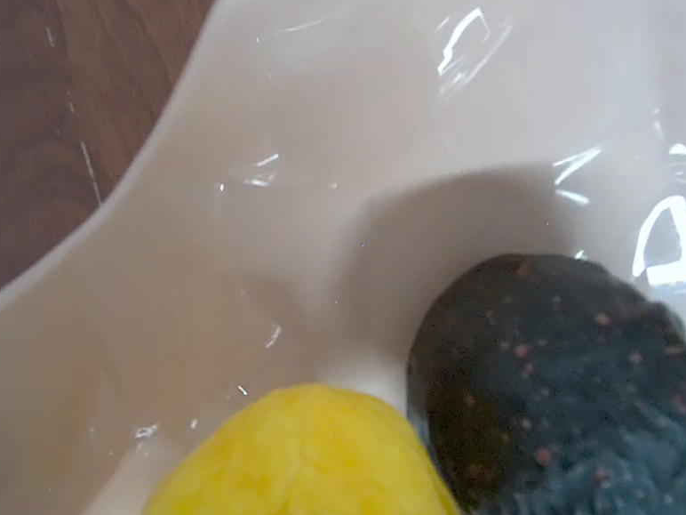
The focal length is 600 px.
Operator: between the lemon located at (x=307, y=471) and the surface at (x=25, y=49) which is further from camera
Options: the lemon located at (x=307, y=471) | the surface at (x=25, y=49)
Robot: the surface at (x=25, y=49)
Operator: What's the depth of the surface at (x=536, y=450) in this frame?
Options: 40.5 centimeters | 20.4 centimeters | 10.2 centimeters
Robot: 10.2 centimeters
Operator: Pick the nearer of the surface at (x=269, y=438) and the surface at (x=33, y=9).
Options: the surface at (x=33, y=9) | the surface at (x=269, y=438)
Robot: the surface at (x=269, y=438)
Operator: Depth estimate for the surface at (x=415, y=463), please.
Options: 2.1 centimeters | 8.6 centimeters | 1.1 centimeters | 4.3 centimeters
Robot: 8.6 centimeters
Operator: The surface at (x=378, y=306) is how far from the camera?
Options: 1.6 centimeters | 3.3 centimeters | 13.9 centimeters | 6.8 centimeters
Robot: 13.9 centimeters
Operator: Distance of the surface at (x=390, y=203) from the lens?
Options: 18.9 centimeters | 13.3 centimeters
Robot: 13.3 centimeters
